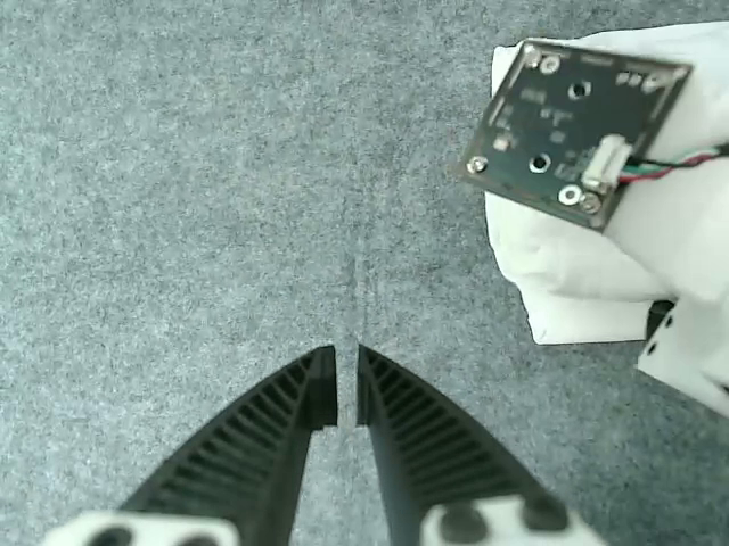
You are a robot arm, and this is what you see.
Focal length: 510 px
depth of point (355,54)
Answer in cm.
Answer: Approximately 27.2cm
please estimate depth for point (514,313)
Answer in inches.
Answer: Approximately 10.0in
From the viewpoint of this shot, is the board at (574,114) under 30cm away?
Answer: Yes
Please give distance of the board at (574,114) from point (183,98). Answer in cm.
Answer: Approximately 22.7cm
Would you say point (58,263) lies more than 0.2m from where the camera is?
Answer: Yes
